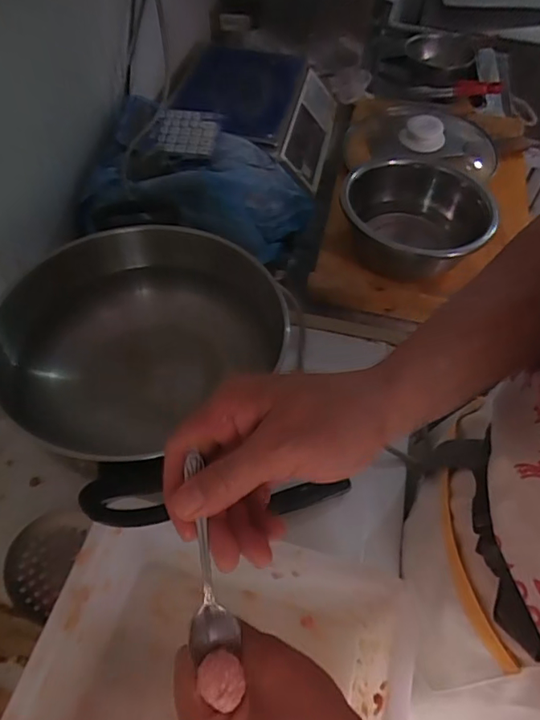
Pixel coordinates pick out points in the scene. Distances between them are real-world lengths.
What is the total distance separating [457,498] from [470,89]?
1.15 metres

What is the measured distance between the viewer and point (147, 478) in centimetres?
42.1

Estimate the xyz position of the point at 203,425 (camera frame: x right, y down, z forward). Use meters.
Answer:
(-0.037, 0.036, 0.283)

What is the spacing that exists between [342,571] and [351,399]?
9.12 inches

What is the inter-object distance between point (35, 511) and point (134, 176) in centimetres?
45.2

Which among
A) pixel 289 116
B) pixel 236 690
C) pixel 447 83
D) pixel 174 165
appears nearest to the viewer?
pixel 236 690

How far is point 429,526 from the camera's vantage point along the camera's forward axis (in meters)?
0.50

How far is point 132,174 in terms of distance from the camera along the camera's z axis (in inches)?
27.96

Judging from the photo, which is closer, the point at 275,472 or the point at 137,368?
the point at 275,472

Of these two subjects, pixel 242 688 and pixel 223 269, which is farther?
pixel 223 269

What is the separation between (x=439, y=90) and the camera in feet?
3.95

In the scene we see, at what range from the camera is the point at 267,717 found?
266 mm

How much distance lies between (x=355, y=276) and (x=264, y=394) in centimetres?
59.5

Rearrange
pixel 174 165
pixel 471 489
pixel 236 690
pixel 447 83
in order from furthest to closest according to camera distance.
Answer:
1. pixel 447 83
2. pixel 174 165
3. pixel 471 489
4. pixel 236 690

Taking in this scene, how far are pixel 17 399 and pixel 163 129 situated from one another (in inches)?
20.47

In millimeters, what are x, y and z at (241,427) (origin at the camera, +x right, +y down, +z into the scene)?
(-16, 37, 280)

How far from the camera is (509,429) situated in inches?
14.69

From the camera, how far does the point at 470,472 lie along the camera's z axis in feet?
1.44

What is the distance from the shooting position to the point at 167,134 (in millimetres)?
779

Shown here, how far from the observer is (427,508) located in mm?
512

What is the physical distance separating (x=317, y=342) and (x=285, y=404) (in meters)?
0.50

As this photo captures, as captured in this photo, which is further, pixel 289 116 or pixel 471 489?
pixel 289 116

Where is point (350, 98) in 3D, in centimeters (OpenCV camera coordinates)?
(18.4, -59.7, 116.6)
